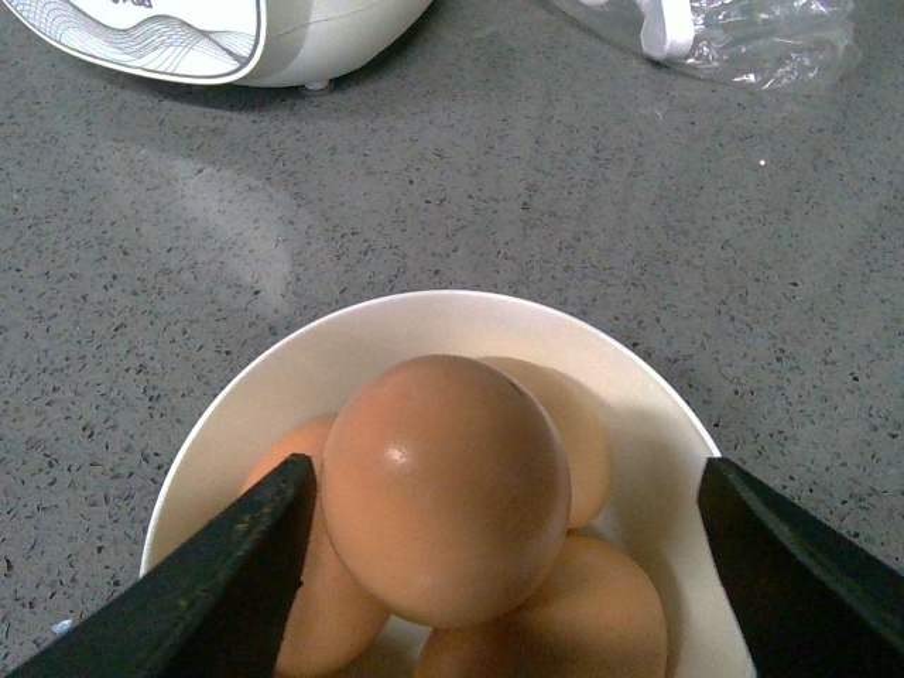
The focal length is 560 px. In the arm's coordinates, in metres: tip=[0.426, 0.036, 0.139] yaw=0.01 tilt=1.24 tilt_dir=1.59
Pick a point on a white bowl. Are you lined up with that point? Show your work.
White bowl: at (302, 380)
Where the gripper would land, going straight down: (497, 472)
Gap right in the picture ~ -0.046 m
Gap up in the picture ~ 0.034 m
Picture right, in the arm's axes = (cos(yaw), sin(yaw)) = (cos(0.01), sin(0.01)) = (1.000, 0.010)
Picture up, in the arm's axes = (-sin(yaw), cos(yaw)) = (-0.010, 1.000)
Move = gap right * picture right + gap up * picture up = -0.046 * (1.000, 0.010) + 0.034 * (-0.010, 1.000) = (-0.046, 0.034) m
Target = tip + move = (0.426, 0.036) + (-0.046, 0.034) = (0.380, 0.070) m
Length of the move = sqrt((-0.046)**2 + 0.034**2) = 0.057 m
Lined up (within 0.02 m)? 0.057 >= 0.02, so no
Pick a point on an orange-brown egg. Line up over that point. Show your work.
Orange-brown egg: at (567, 401)
Where the gripper would land, going straight down: (497, 472)
Gap right in the picture ~ 0.017 m
Gap up in the picture ~ 0.027 m
Picture right, in the arm's axes = (cos(yaw), sin(yaw)) = (cos(0.01), sin(0.01)) = (1.000, 0.010)
Picture up, in the arm's axes = (-sin(yaw), cos(yaw)) = (-0.010, 1.000)
Move = gap right * picture right + gap up * picture up = 0.017 * (1.000, 0.010) + 0.027 * (-0.010, 1.000) = (0.017, 0.027) m
Target = tip + move = (0.426, 0.036) + (0.017, 0.027) = (0.443, 0.063) m
Length of the move = sqrt(0.017**2 + 0.027**2) = 0.032 m
Lined up before moving (within 0.02 m)? 0.032 >= 0.02, so no
